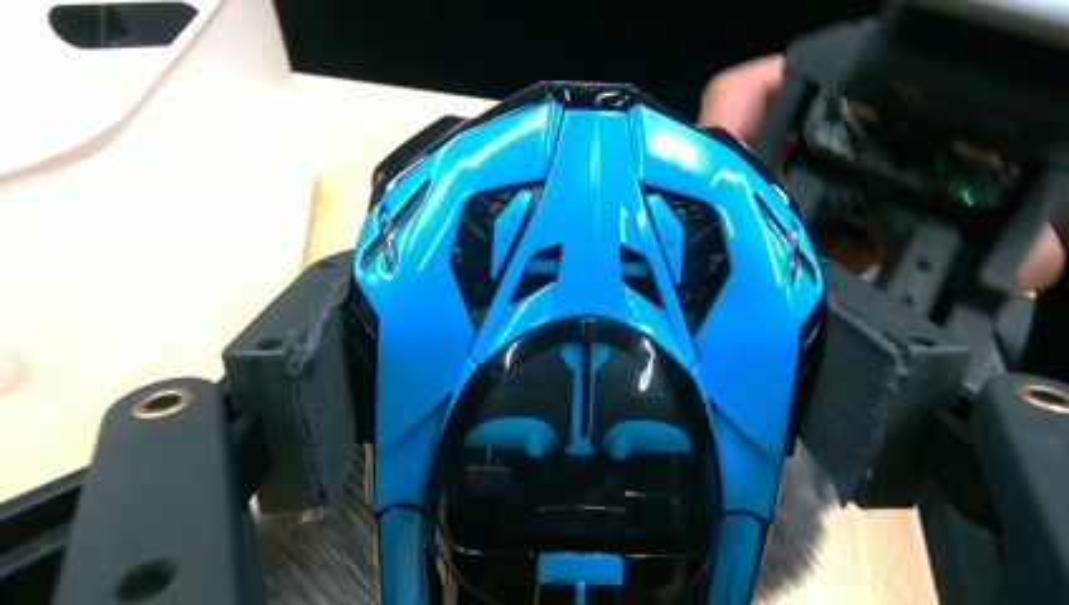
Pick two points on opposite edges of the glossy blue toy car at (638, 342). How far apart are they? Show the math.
Actual span ~ 6.7 cm
Edges: (354, 344), (820, 341)
Span in pixels = sqrt((820 - 354)**2 + (344 - 341)**2) = 466 px
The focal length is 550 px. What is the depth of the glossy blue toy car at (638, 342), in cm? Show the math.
Depth = focal length * actual span / span in pixels = 550 * 6.7 / 466 = 7.9 cm
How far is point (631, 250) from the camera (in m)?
0.074
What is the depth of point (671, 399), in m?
0.075
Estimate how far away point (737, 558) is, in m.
0.081
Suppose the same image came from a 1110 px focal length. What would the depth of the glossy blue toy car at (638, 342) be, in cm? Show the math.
Depth = focal length * actual span / span in pixels = 1110 * 6.7 / 466 = 16.0 cm
